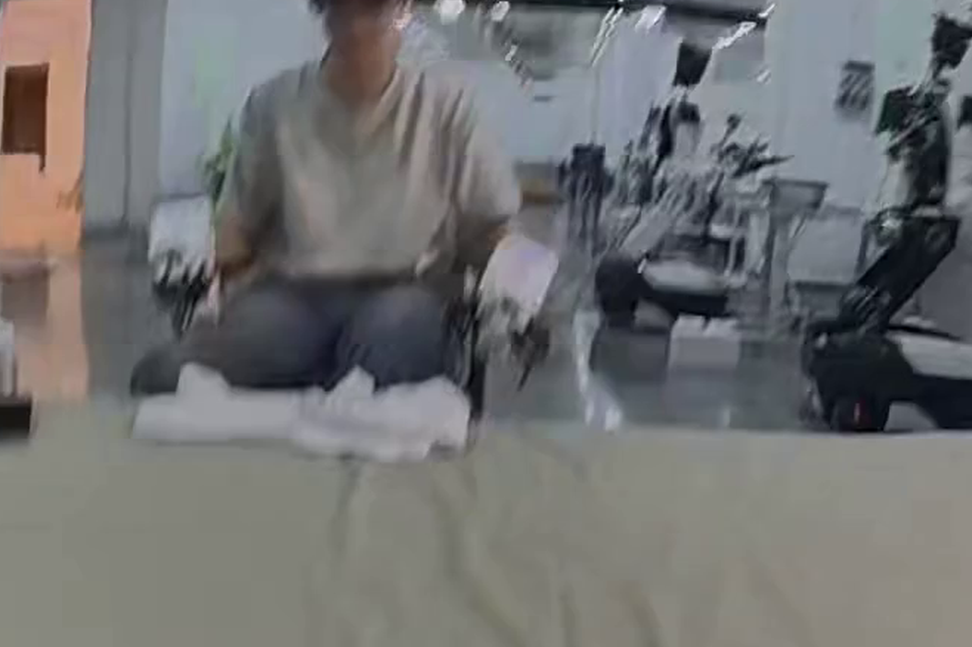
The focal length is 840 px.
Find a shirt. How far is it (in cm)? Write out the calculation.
Position in the image: (343, 191)
Edges: (229, 172), (511, 168)
Size in pixels = √((511 − 229)² + (172 − 168)²) = 282 px
Real size ≈ 54.1 cm
Depth = focal length × real size / size in pixels = 840 × 54.1 / 282 = 161.1 cm
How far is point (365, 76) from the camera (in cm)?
141.1
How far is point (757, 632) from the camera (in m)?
0.671
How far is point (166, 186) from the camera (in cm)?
630.3
